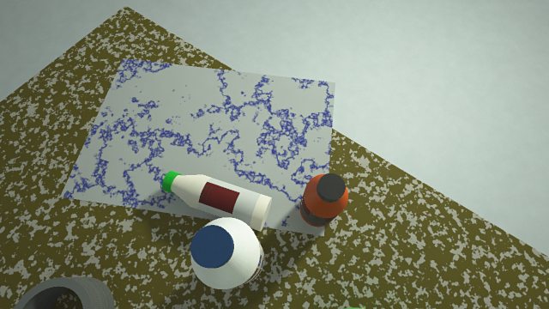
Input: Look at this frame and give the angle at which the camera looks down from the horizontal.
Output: Approx. 67°.
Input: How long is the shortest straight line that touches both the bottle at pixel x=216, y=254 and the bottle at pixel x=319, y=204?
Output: Approx. 0.070 m.
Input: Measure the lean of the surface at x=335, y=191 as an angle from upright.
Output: Approx. 90°.
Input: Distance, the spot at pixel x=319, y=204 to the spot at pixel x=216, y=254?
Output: Approx. 0.150 m.
